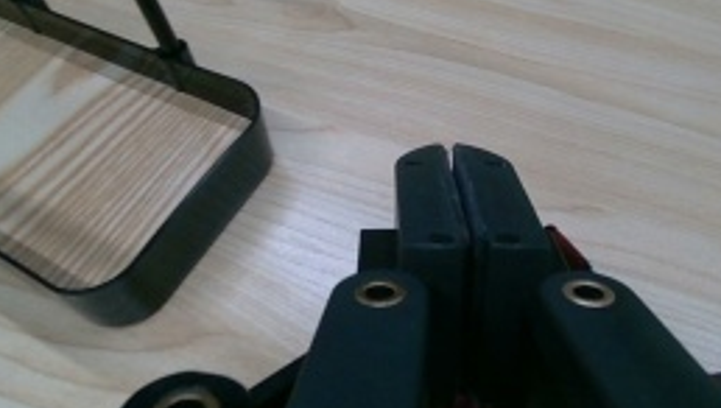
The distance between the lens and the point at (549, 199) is 9.0 inches.
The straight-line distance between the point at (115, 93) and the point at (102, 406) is 5.2 inches.
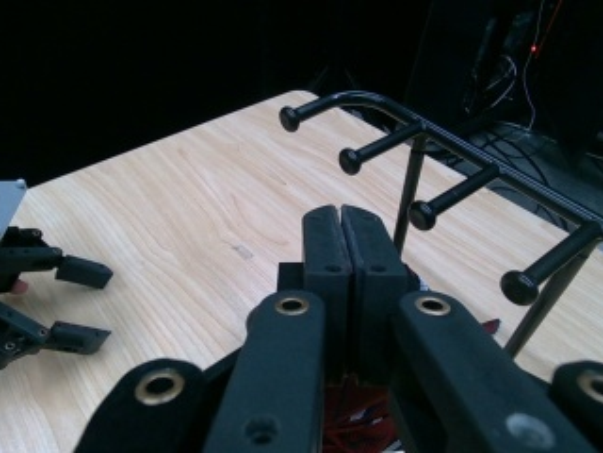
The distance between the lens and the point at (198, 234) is 16.2 inches.
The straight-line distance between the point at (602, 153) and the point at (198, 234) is 73.1 inches.
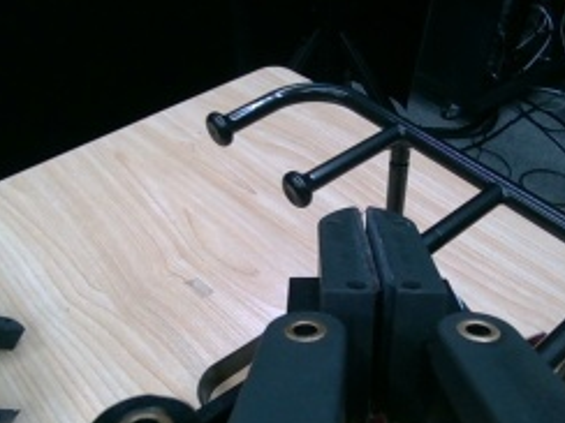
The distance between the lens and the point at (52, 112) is 43.6 inches.
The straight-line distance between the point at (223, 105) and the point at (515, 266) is 13.8 inches.
